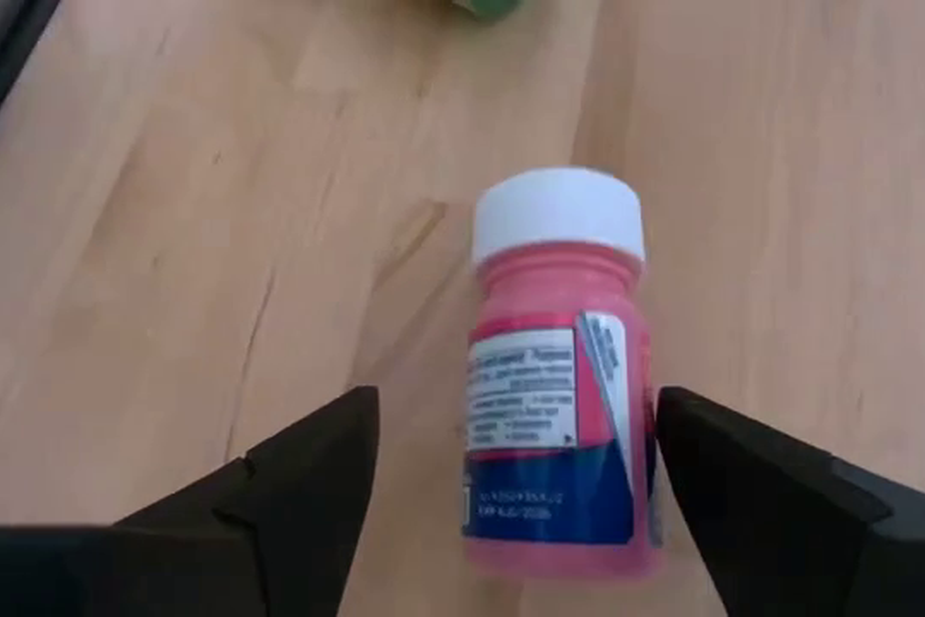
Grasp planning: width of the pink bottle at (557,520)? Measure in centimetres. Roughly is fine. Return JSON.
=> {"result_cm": 3}
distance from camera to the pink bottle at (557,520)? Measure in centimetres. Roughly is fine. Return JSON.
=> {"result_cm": 9}
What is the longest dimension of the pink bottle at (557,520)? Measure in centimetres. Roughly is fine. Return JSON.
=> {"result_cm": 7}
